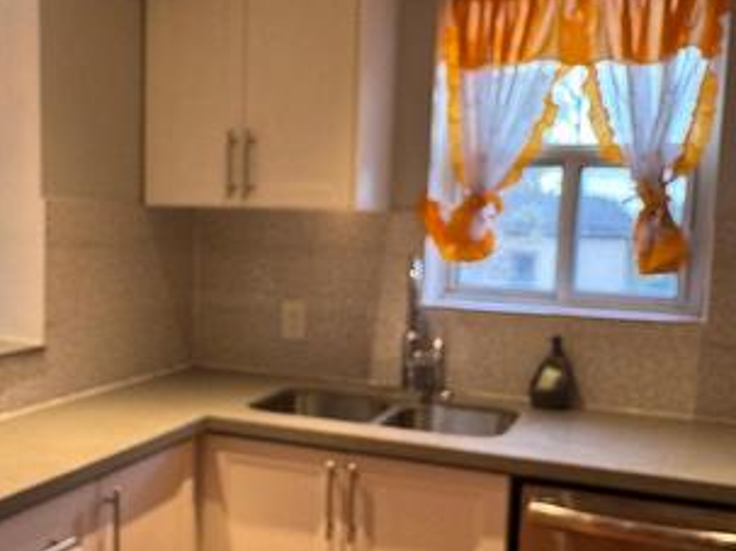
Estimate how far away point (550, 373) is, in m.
2.34
